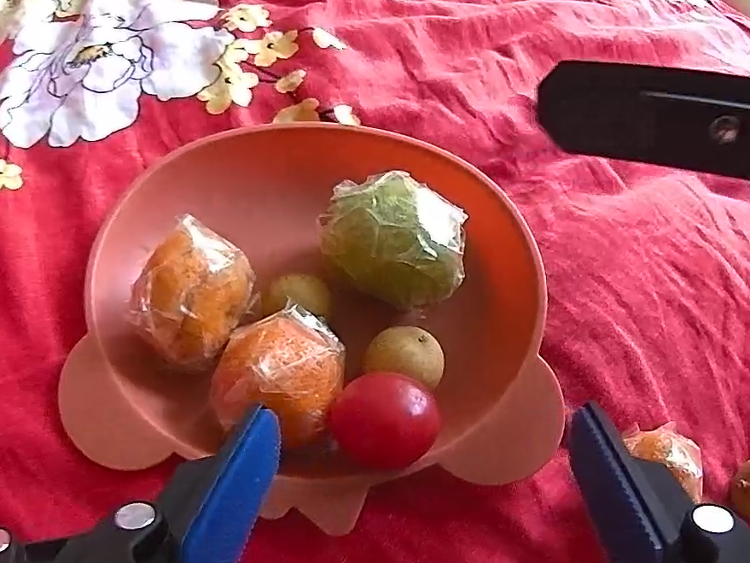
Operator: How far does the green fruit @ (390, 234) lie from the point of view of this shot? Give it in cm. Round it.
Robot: Roughly 16 cm.
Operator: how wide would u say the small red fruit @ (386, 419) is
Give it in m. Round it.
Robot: 0.03 m or so.
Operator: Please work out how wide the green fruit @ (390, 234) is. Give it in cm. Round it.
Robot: Around 5 cm, I'd say.
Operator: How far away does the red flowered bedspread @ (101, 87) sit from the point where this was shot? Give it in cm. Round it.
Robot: It's 21 cm away.
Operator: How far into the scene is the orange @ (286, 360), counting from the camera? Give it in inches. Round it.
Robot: Maybe 6 in.
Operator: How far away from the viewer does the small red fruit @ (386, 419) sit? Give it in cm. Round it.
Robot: Close to 14 cm.
